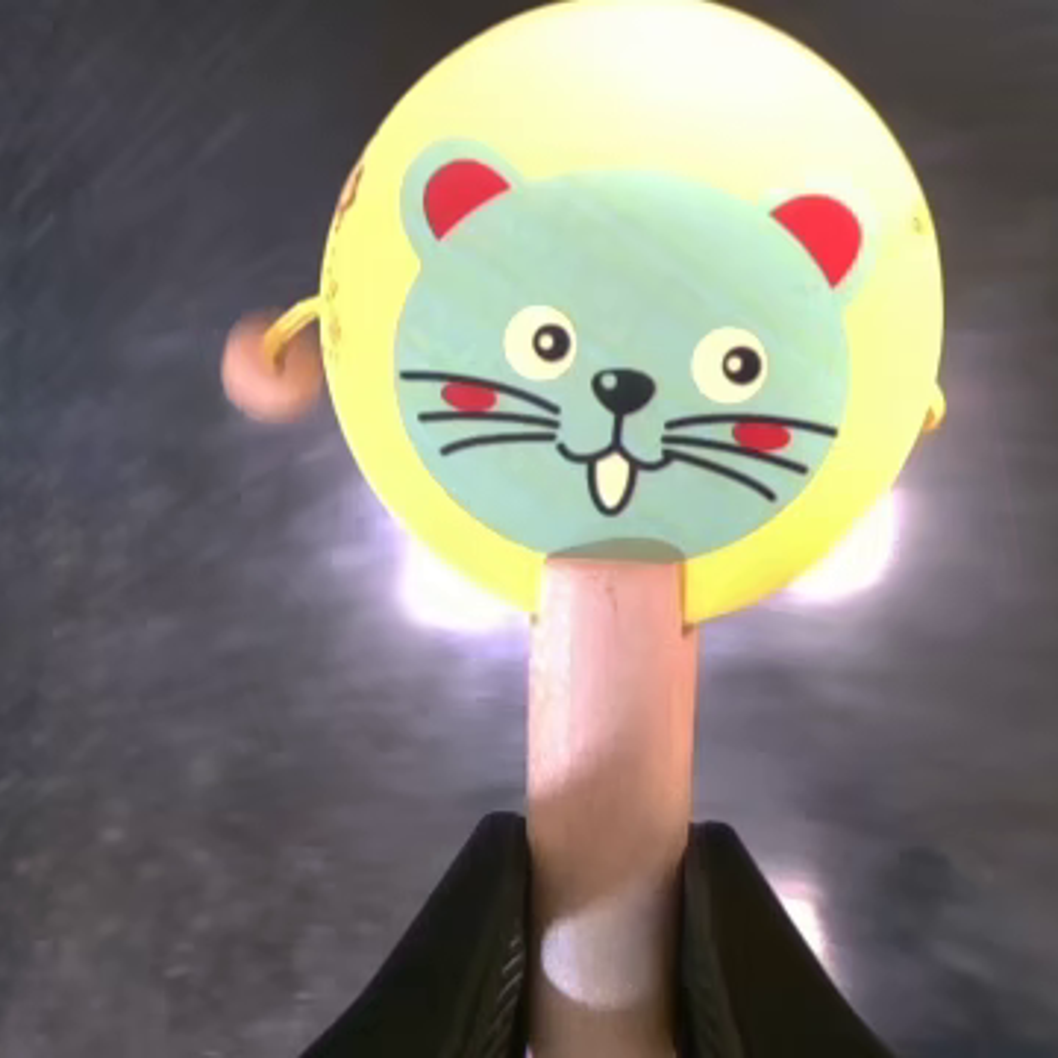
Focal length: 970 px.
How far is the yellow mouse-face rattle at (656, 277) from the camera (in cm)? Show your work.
True size ≈ 5.4 cm
Opposite edges: (446, 556), (820, 61)
Apparent size = √((820 - 446)² + (556 - 61)²) = 620 px
Distance = focal length · true size / apparent size = 970 · 5.4 / 620 = 8.4 cm
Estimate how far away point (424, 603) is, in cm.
23.0
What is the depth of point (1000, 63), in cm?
19.5
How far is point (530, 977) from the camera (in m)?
0.070
